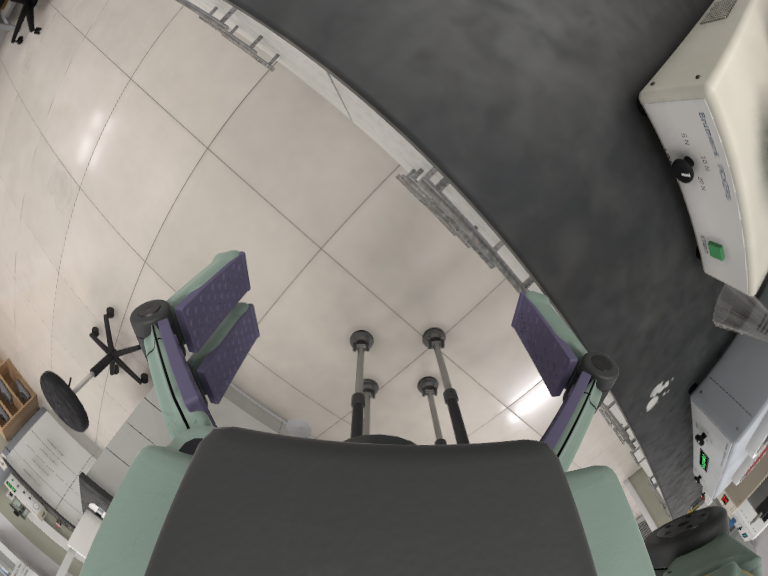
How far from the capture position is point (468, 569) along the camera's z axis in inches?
0.49

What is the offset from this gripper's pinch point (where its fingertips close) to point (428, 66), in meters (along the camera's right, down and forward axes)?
(0.032, -0.168, 0.050)

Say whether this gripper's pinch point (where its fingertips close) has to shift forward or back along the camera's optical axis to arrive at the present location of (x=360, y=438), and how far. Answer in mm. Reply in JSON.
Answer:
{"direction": "back", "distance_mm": 107}

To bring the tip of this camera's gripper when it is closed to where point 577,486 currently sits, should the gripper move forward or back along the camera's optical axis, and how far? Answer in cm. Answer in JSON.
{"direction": "back", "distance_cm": 9.9}

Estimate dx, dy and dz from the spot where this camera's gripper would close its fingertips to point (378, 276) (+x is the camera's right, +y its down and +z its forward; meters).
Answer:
(-0.021, -0.049, 1.020)

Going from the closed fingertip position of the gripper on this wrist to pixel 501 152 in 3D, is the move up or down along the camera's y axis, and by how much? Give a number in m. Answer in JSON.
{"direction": "up", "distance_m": 0.110}

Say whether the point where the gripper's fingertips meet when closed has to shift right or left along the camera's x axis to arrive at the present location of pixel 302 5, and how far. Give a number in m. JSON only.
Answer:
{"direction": "left", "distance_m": 0.062}

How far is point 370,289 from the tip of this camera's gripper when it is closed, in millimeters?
1040

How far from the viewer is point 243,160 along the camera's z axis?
38.43 inches

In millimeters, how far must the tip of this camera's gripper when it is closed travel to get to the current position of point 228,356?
70

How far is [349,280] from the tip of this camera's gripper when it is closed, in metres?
1.034

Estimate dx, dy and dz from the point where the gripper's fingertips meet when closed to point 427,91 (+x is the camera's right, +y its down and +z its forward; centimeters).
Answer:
(3.1, -14.9, 5.8)

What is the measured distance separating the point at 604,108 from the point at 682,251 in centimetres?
19.9

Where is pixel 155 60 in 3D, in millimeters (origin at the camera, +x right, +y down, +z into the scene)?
(-954, -949, 775)

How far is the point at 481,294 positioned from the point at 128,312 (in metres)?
1.700

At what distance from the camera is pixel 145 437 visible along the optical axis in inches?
29.72

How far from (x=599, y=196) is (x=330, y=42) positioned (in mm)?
255

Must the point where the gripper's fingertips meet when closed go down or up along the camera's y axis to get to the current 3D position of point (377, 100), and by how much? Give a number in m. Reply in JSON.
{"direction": "up", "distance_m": 0.141}

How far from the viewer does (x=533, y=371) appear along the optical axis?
1.348 metres

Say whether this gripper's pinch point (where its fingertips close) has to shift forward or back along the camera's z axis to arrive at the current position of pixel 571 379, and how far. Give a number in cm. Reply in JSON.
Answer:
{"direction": "back", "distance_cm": 4.1}
